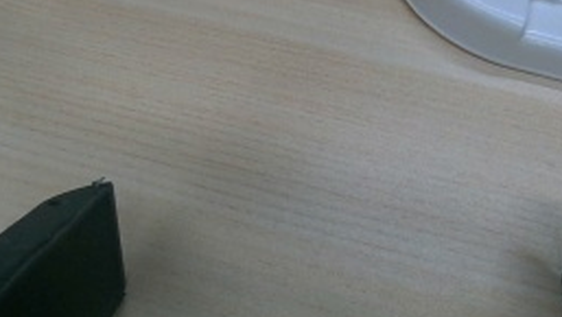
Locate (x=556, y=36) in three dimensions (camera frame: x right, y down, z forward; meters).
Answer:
(0.067, -0.030, 0.113)

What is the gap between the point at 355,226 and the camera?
0.336 ft

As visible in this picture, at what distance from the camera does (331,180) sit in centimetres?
10.8

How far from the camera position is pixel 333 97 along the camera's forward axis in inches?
4.69

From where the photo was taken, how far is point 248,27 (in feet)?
0.431

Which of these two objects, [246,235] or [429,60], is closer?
[246,235]

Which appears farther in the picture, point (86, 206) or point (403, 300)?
point (403, 300)

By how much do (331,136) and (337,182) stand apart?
0.012 m

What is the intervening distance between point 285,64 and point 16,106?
0.223 feet

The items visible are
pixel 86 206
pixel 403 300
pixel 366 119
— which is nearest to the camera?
pixel 86 206

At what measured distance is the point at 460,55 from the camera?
124 mm

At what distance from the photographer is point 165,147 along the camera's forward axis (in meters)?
0.114

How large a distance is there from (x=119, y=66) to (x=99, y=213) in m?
0.061

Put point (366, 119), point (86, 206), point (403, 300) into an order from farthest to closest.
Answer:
point (366, 119) → point (403, 300) → point (86, 206)

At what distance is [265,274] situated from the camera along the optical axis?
9.8 cm

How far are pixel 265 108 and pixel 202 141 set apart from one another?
0.018 meters

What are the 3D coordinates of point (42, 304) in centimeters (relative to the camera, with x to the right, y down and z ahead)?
(-3.1, 1.9, 6.3)

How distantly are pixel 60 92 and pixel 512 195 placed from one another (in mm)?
112

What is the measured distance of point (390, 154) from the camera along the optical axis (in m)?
0.111

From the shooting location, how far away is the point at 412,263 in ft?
0.321

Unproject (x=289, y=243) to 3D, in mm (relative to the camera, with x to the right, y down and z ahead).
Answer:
(2, 18, 101)

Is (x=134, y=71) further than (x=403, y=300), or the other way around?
(x=134, y=71)
